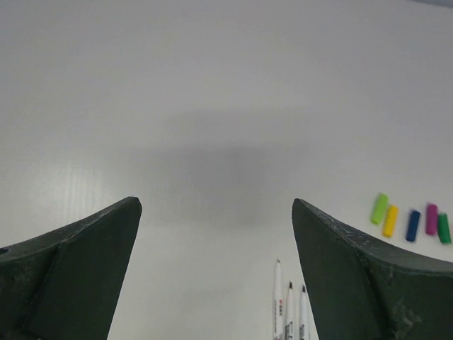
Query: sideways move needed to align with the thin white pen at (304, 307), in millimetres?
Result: Right: 83 millimetres
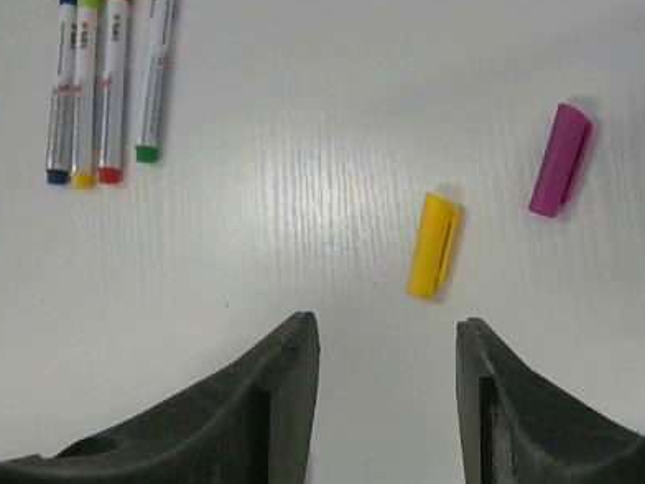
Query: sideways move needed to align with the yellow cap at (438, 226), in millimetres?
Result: Right: 13 millimetres
